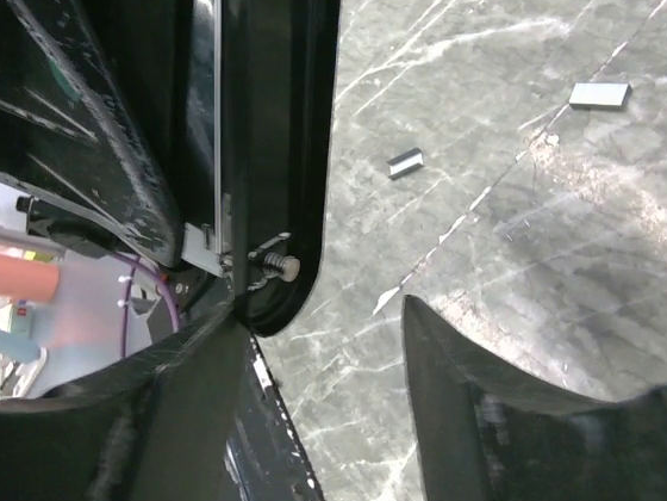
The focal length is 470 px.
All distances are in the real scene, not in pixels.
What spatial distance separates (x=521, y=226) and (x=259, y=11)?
0.209 m

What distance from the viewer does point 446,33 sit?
33.5 centimetres

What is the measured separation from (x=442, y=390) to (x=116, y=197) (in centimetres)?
9.6

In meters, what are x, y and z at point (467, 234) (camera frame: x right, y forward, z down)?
(0.081, 0.283, -0.010)

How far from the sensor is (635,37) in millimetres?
244

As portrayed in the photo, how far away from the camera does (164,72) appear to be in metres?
0.116

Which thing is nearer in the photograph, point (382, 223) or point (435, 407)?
point (435, 407)

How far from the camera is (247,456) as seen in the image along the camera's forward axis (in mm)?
358

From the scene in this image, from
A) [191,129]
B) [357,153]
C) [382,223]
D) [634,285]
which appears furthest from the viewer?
[357,153]

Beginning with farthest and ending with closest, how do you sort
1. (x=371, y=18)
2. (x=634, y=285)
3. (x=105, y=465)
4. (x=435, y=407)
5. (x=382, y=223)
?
(x=371, y=18) > (x=382, y=223) > (x=634, y=285) > (x=435, y=407) > (x=105, y=465)

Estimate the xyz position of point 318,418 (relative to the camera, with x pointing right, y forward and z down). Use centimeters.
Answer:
(-1.0, 32.5, 11.6)

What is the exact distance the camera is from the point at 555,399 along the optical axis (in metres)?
0.070

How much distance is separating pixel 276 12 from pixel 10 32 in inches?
2.87

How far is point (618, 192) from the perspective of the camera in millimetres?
231

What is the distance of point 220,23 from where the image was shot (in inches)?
3.87

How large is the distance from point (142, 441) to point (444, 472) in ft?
0.181

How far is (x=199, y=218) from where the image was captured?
0.127 metres

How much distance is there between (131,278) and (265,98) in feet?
1.691

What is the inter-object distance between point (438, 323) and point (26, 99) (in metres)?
0.123

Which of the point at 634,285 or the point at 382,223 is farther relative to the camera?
the point at 382,223

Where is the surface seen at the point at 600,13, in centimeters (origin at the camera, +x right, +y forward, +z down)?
(15.1, 26.0, -13.4)

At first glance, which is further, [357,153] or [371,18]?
[371,18]

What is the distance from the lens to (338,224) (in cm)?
35.9
